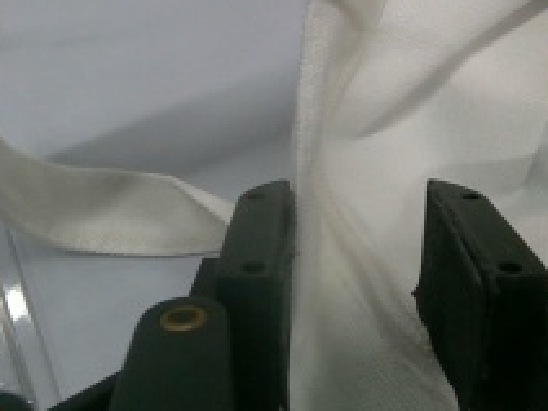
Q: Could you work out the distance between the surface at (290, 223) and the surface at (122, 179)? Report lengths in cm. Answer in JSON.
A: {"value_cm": 5.5}
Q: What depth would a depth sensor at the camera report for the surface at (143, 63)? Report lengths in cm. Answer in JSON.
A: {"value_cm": 17.6}
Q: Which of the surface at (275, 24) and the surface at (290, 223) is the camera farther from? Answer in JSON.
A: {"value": "surface at (275, 24)"}
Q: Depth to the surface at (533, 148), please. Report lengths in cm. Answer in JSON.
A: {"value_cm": 13.6}
